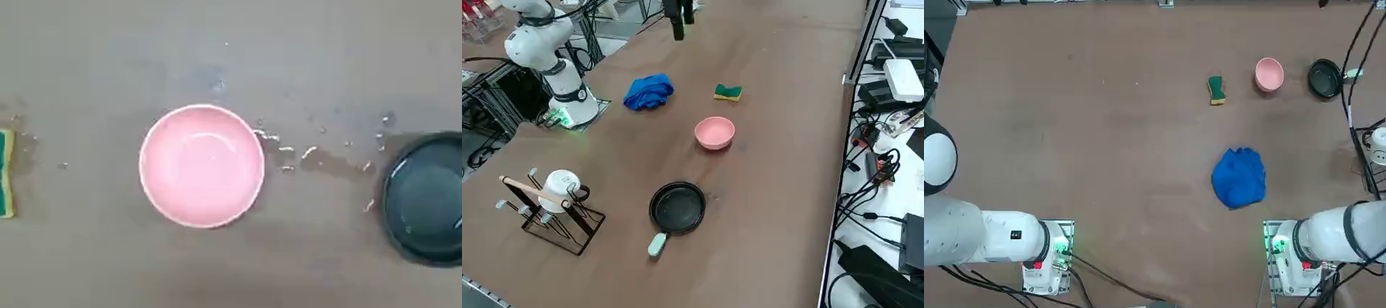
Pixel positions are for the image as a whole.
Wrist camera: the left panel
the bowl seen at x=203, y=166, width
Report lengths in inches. about 5.4 in
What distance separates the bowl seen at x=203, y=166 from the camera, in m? about 0.559 m
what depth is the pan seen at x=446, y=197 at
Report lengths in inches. about 23.0 in
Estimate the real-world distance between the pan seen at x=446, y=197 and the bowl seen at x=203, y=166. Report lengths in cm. about 30.2 cm
